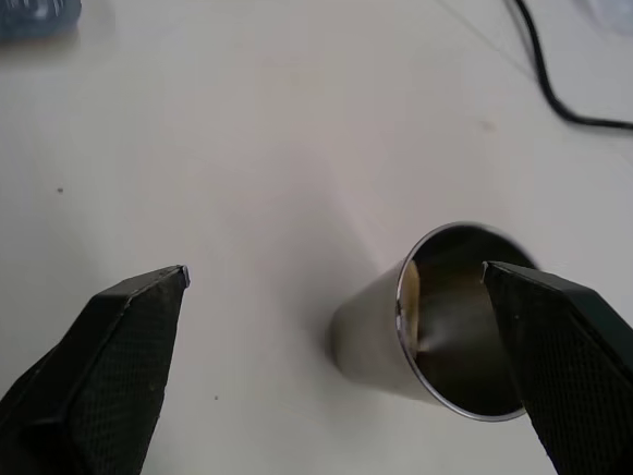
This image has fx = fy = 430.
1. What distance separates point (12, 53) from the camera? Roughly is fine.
18 cm
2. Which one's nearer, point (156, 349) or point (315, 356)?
point (156, 349)
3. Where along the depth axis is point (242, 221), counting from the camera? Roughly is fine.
19 cm
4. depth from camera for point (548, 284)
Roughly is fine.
8 cm
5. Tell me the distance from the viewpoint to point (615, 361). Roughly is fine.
6 cm
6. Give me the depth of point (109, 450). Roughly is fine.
6 cm
